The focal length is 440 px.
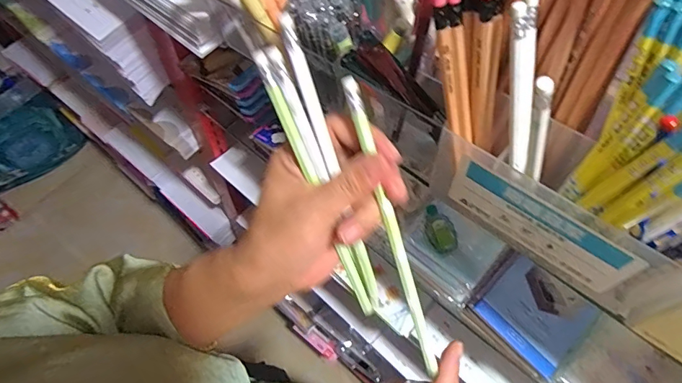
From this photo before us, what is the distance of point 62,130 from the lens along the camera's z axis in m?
1.545

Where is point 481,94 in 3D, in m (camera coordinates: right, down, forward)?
(0.089, -0.061, 0.279)

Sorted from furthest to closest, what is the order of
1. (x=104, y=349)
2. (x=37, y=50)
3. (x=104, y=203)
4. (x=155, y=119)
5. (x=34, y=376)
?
(x=104, y=203) > (x=37, y=50) > (x=155, y=119) > (x=104, y=349) > (x=34, y=376)

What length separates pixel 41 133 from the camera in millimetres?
1512

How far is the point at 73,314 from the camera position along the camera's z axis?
1.029ft

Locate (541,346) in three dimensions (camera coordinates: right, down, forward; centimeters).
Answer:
(21.4, 16.6, 47.3)

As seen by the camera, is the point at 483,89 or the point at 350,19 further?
the point at 350,19

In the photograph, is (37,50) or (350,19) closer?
(350,19)

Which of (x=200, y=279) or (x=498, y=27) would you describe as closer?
(x=498, y=27)

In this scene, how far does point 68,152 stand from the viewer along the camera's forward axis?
1.605m

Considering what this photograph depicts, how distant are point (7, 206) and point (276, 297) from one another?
1.678 metres

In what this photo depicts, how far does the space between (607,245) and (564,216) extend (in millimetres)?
30

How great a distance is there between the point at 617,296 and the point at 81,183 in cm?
172.7

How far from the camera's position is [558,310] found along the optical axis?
0.483 metres

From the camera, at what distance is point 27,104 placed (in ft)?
4.807

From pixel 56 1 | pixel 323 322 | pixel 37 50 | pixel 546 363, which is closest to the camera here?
pixel 546 363

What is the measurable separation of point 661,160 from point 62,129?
69.21 inches

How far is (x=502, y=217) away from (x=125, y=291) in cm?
29.4

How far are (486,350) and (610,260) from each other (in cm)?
38.1

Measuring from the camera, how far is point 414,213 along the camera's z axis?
1.649 ft

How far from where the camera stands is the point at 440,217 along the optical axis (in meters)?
0.494

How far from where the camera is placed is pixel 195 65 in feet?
1.967

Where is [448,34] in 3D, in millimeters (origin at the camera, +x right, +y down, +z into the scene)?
(59, -86, 241)
